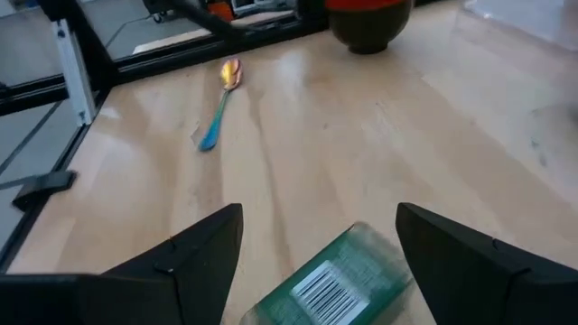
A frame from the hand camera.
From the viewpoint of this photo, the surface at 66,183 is 30 cm away.
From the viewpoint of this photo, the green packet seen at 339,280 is 14 cm away.
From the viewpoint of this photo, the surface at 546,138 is 23 cm away.
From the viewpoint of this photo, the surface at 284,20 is 49 cm away.
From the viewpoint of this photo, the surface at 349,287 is 14 cm away.
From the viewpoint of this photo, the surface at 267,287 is 19 cm away.
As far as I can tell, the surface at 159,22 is 347 cm from the camera.
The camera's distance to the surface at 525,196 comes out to 20 cm.
